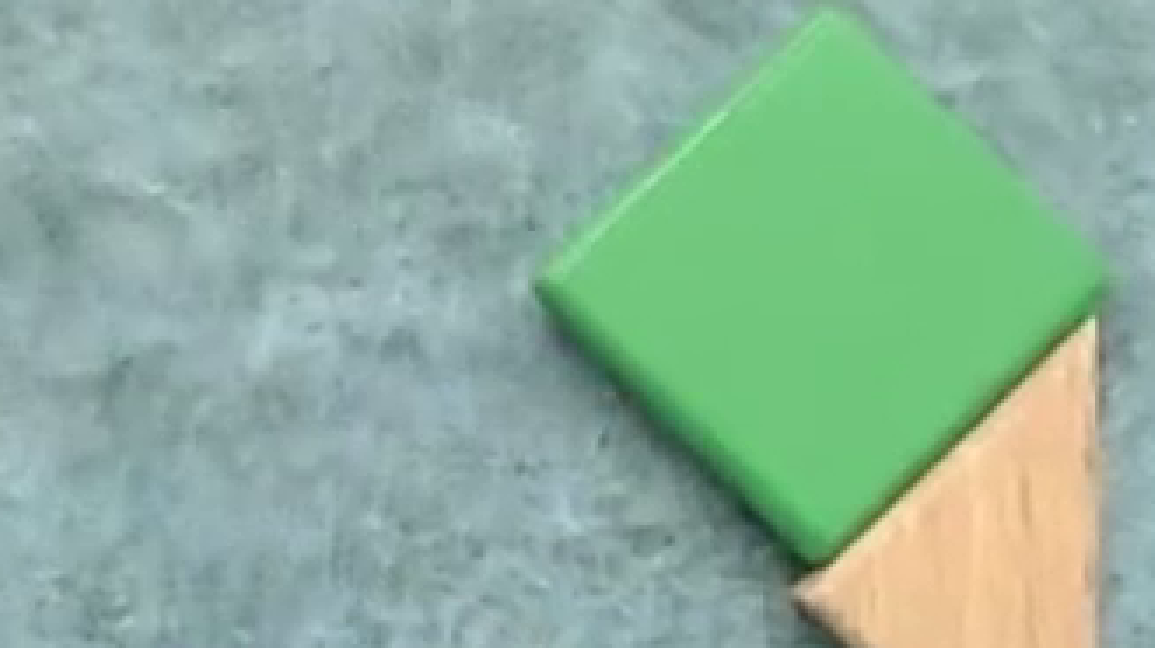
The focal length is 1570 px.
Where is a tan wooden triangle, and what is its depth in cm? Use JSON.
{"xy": [964, 600], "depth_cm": 13.1}
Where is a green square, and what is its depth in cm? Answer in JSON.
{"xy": [834, 274], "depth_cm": 13.2}
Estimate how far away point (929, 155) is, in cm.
13.2
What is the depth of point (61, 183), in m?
0.140
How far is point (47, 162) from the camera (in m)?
0.140
